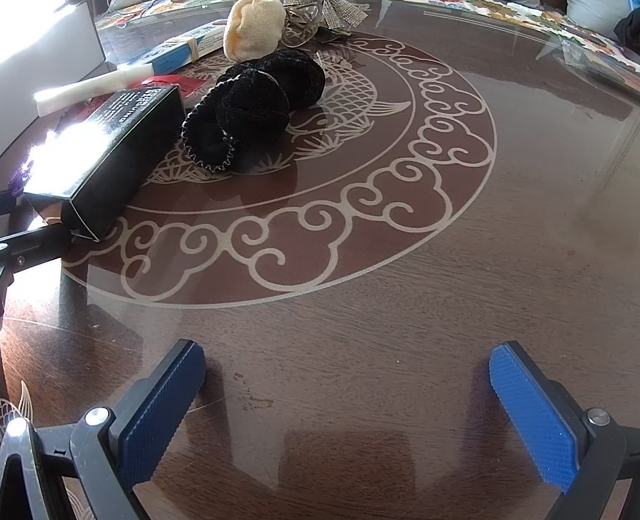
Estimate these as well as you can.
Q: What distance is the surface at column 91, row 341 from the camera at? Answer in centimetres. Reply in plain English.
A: Relative to the camera, the surface at column 91, row 341 sits at a depth of 12.4 centimetres.
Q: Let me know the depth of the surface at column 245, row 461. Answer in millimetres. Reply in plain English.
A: The surface at column 245, row 461 lies at roughly 98 millimetres from the camera.
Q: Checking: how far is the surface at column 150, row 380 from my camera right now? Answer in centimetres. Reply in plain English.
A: The distance from the camera to the surface at column 150, row 380 is 8.4 centimetres.
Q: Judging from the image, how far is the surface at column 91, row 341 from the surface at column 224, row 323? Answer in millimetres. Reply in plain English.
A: The surface at column 91, row 341 and the surface at column 224, row 323 are 67 millimetres apart.
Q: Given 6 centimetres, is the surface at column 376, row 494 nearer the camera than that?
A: no
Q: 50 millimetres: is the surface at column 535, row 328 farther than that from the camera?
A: yes
